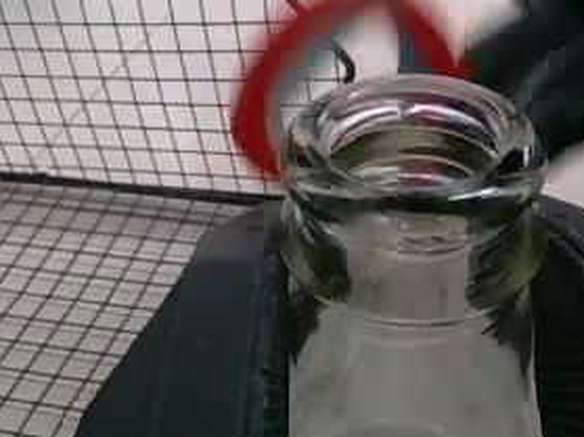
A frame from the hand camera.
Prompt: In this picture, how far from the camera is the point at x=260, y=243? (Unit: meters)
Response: Approx. 0.085 meters.

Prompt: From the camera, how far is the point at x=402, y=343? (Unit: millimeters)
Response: Approx. 82 millimeters.

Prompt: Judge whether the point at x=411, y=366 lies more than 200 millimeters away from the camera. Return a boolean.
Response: False

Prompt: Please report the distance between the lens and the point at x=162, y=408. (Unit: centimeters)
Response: Approx. 6.4 centimeters.

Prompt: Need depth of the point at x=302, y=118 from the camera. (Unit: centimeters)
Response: Approx. 8.9 centimeters.

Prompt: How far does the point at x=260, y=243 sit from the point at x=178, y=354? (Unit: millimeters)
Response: Approx. 19 millimeters.

